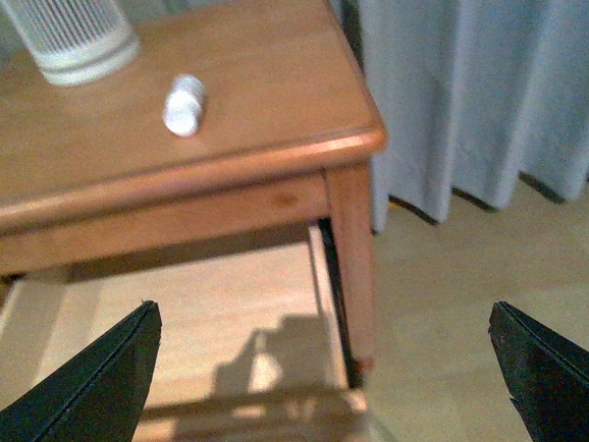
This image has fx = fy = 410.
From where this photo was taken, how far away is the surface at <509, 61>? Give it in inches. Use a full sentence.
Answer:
In camera coordinates, the surface at <509, 61> has a depth of 26.7 in.
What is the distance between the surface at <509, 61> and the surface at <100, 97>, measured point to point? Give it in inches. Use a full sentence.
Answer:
The segment joining the surface at <509, 61> and the surface at <100, 97> has a length of 24.8 in.
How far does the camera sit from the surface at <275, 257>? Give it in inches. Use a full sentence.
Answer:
The scene depth at the surface at <275, 257> is 20.1 in.
